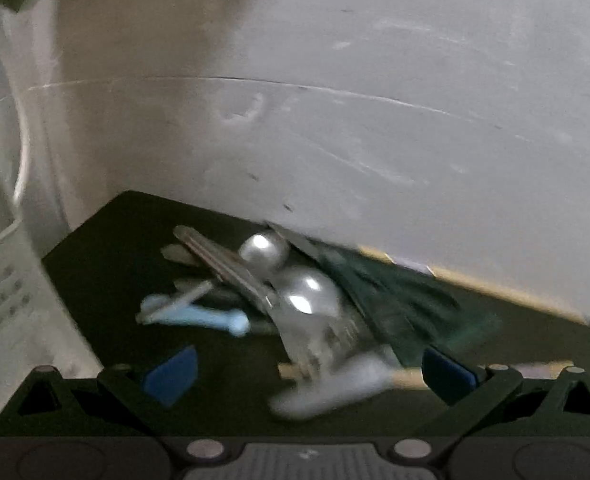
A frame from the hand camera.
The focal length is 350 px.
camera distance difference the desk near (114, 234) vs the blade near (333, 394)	5.3 inches
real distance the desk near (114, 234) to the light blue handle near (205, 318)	6.6 inches
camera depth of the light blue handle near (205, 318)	9.9 inches
